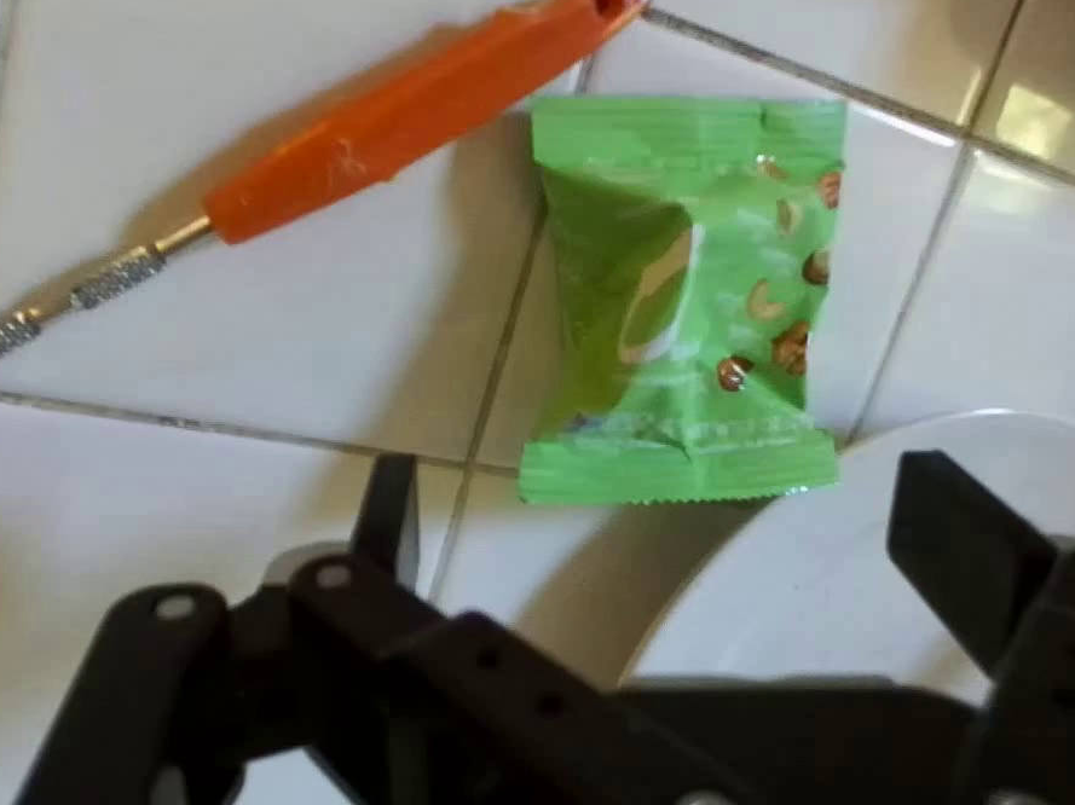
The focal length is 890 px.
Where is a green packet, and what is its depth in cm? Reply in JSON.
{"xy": [693, 180], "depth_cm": 18.9}
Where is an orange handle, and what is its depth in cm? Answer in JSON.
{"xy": [531, 41], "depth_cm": 17.8}
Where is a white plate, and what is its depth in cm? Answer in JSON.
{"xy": [801, 607], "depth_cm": 25.0}
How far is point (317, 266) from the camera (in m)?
0.191
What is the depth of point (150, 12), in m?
0.167
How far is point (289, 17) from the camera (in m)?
0.175
